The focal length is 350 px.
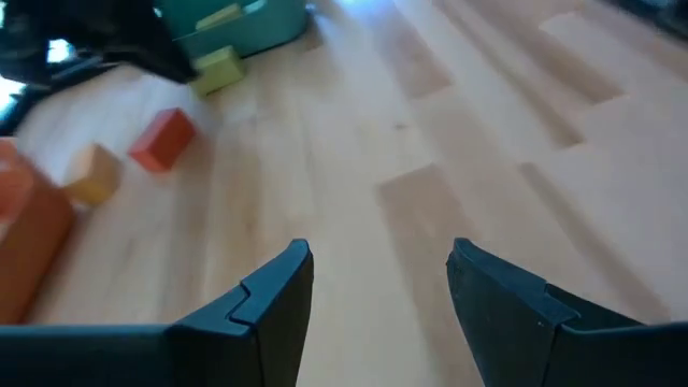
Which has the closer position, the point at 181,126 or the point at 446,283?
the point at 446,283

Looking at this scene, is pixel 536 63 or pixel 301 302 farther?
pixel 536 63

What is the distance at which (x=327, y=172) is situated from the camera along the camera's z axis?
0.27m

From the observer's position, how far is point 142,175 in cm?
35.1

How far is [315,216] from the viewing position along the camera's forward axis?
0.817ft

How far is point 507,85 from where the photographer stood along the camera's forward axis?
0.27 metres

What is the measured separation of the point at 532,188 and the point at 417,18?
25.1 centimetres

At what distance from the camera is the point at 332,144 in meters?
0.29

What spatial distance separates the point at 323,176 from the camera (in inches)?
10.65

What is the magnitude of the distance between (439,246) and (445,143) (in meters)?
0.09

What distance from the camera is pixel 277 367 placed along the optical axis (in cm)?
7.0

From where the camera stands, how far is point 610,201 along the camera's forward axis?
0.19 metres

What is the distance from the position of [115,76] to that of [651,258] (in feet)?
2.23

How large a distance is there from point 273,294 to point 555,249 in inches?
6.72

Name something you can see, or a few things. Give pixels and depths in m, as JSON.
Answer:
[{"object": "red block", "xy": [163, 140], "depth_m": 0.337}, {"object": "tan block", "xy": [92, 175], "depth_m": 0.331}, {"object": "green block", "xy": [219, 70], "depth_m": 0.398}]

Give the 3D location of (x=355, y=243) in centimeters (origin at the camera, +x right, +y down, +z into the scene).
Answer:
(0.5, 3.0, 22.5)

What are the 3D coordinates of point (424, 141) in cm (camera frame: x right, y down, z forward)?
(5.8, -4.2, 26.1)

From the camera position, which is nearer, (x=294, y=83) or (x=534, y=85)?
(x=534, y=85)
